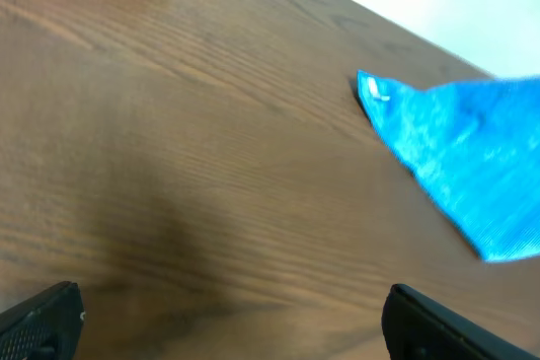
Operator: How far forward until the jaws are level with the blue cloth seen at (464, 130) (centimeters)?
Robot: 29.5
Operator: If I wanted my jaws lined up with the blue cloth, how far would I slide sideways (centimeters)? Count right as positive.
Robot: 27.1
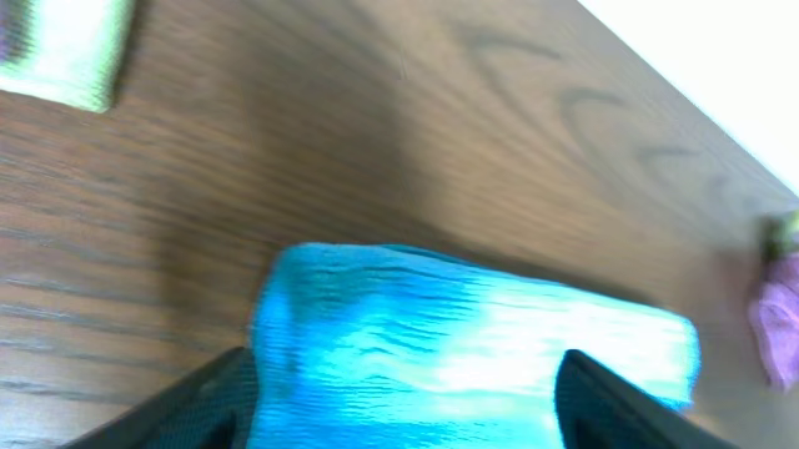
Operator: How far forward until the jaws are level with the blue cloth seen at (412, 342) (centimeters)?
Robot: 5.0
Operator: If I wanted my jaws lined up with the blue cloth, how far would I slide sideways (centimeters)? Positive means right.
Robot: 0.5
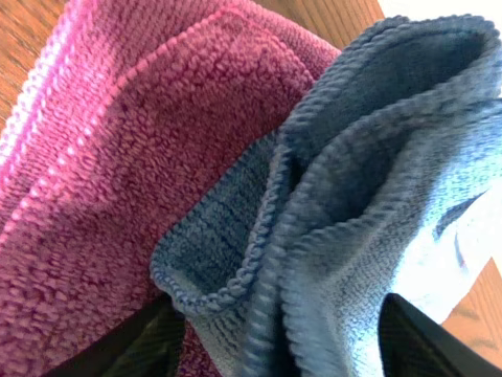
Operator: How far forward until the jaws are level with the blue cloth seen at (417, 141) (centimeters)?
Robot: 1.5
Operator: If I wanted my jaws lined up with the blue cloth, how far would I slide sideways (centimeters)? Positive means right.
Robot: 3.8
